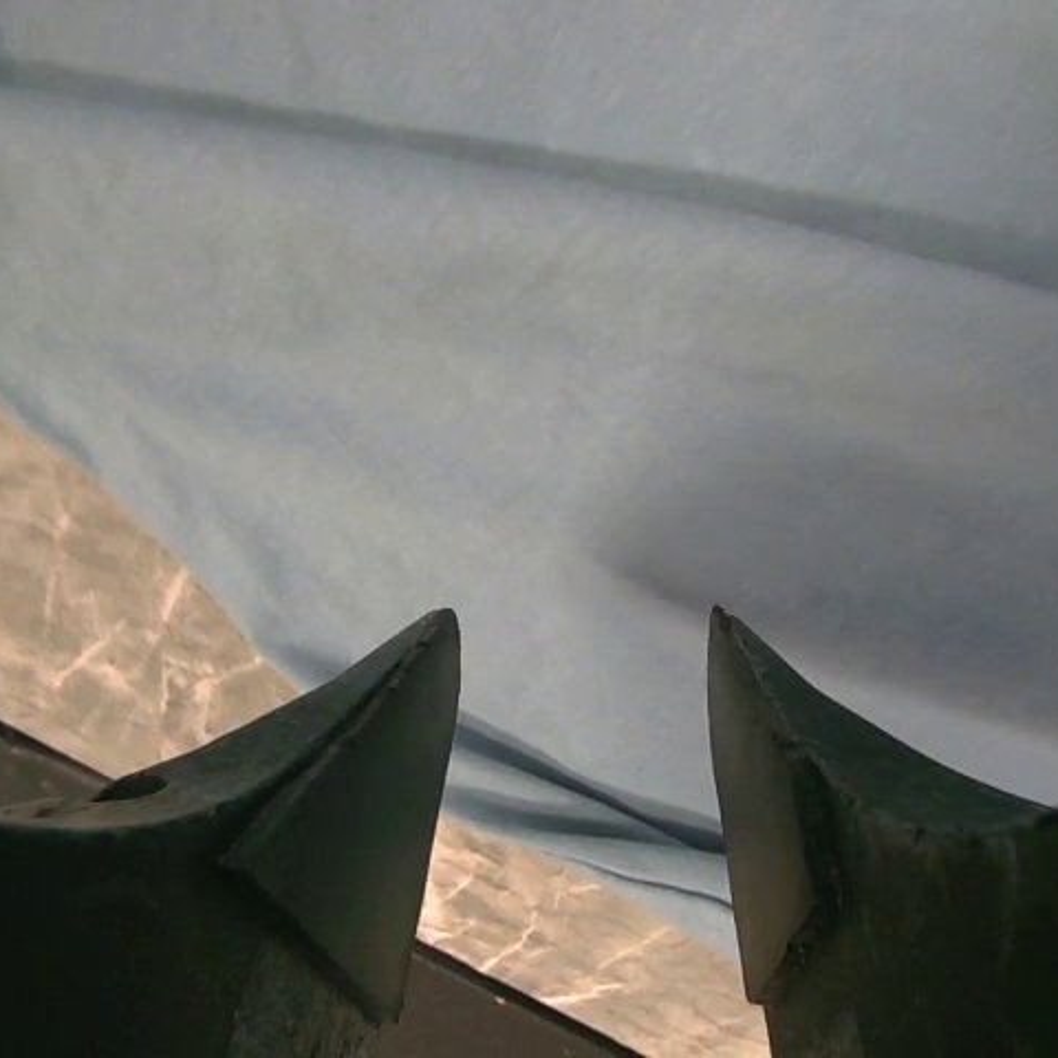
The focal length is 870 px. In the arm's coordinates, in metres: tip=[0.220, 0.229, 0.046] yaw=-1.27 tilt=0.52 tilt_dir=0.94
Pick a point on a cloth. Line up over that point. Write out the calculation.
Cloth: at (860, 325)
Going straight down, the gripper lands at: (642, 541)
Gap right in the picture ≈ 0.038 m
Gap up in the picture ≈ 0.048 m
Picture right, in the arm's axes = (cos(yaw), sin(yaw)) = (cos(-1.27), sin(-1.27)) = (0.296, -0.955)
Picture up, in the arm's axes = (-sin(yaw), cos(yaw)) = (0.955, 0.296)
Move = gap right × picture right + gap up × picture up = 0.038 × (0.296, -0.955) + 0.048 × (0.955, 0.296) = (0.057, -0.022) m
Target = tip + move = (0.220, 0.229) + (0.057, -0.022) = (0.277, 0.207) m
Distance to move = √(0.057² + (-0.022)²) = 0.061 m
Lined up to begin with (within 0.02 m)? 0.061 ≥ 0.02, so no
